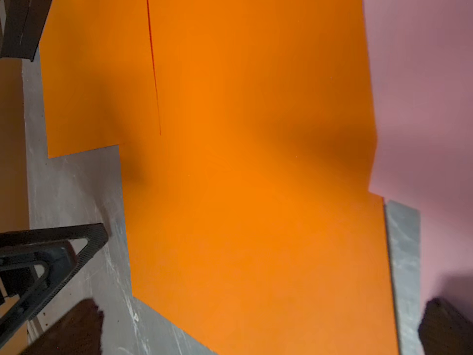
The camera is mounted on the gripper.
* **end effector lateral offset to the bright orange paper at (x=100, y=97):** left 5 inches
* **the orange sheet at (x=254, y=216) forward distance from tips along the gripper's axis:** 2 inches
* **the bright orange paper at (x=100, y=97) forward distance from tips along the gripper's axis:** 8 inches
